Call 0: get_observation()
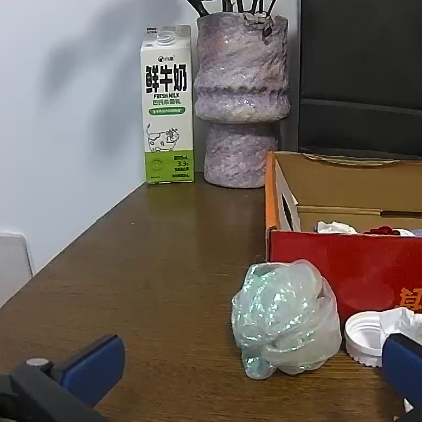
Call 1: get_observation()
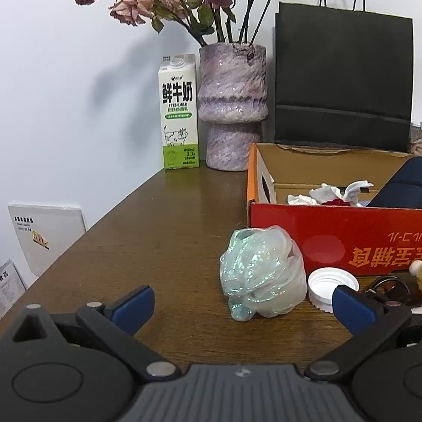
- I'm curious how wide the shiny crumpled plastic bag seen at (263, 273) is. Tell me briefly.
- Around 5.9 centimeters across.
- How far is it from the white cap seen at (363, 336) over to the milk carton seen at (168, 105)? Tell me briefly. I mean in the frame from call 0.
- Just about 44.2 centimeters.
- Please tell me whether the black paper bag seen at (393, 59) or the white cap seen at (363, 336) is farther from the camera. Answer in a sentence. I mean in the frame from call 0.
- It would be the black paper bag.
